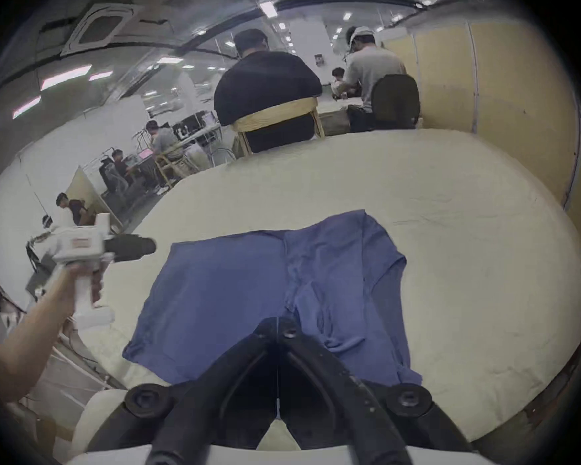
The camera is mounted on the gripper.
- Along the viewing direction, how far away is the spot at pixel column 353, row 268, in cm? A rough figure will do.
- 31 centimetres
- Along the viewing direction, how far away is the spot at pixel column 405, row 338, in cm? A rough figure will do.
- 20 centimetres
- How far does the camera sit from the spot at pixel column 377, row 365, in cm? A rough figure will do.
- 19 centimetres
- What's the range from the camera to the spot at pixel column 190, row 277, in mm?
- 410 millimetres
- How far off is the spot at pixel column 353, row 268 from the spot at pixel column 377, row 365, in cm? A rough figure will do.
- 17 centimetres
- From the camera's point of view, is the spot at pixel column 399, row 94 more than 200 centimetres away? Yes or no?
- no
